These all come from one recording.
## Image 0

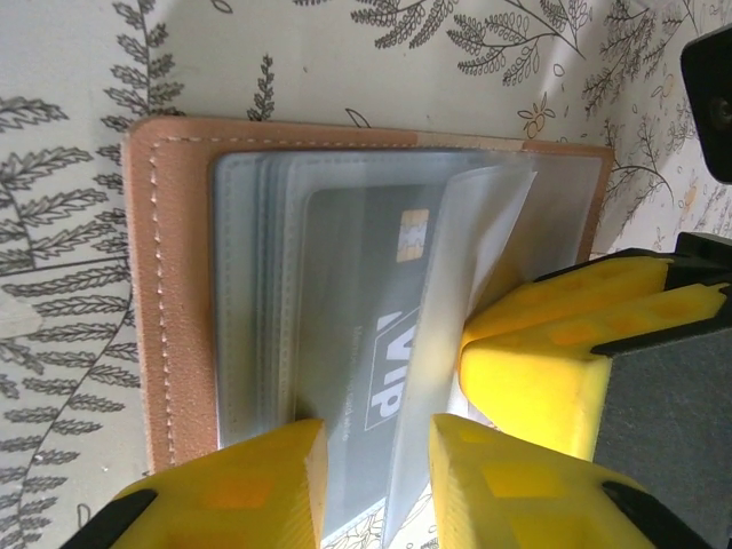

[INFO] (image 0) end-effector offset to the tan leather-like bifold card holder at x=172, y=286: 3.4 cm to the left, 3.8 cm up, 0.4 cm back
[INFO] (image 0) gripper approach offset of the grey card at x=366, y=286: 1.5 cm
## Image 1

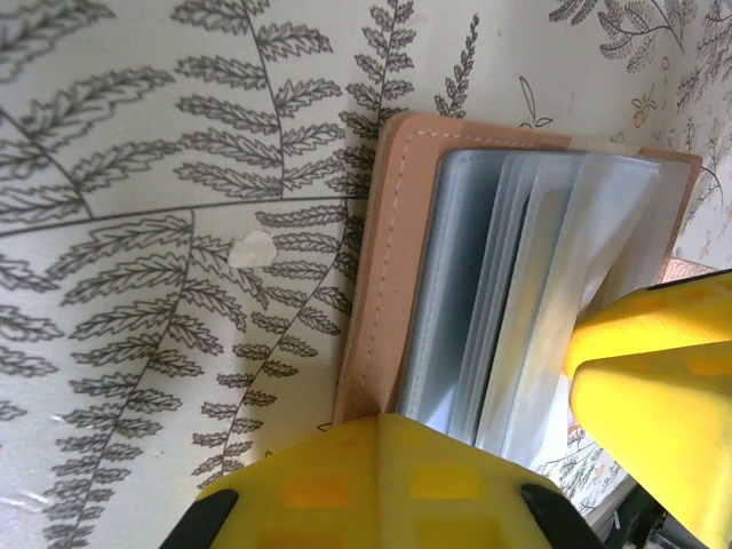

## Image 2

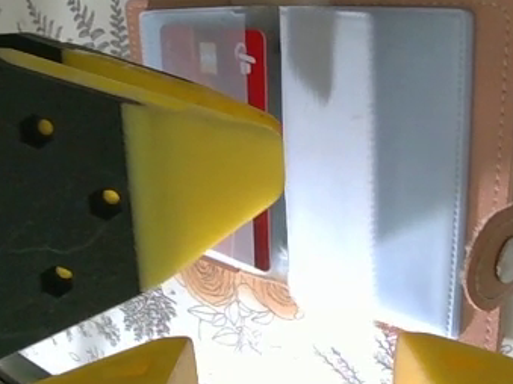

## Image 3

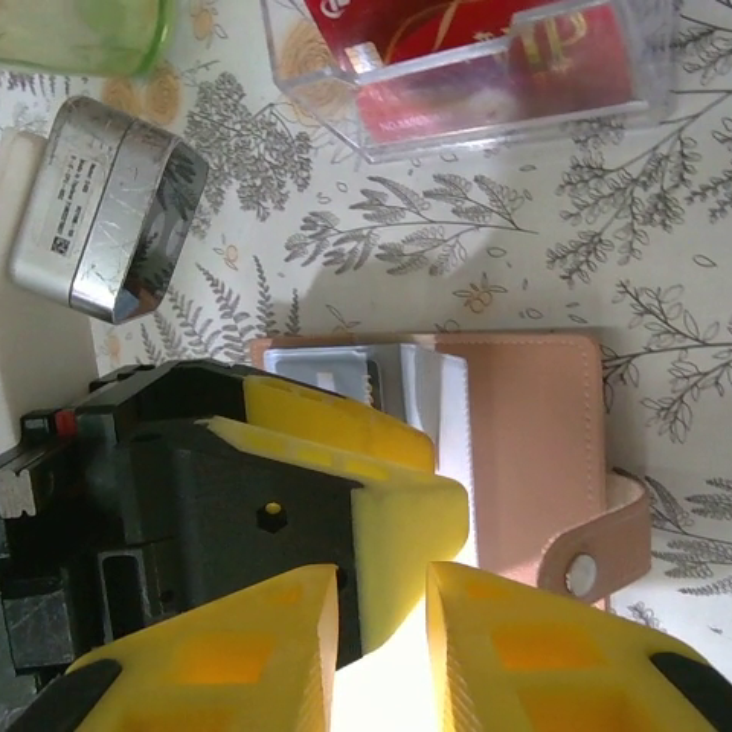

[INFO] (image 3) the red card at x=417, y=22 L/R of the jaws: Right
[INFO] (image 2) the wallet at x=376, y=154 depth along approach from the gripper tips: 8.4 cm
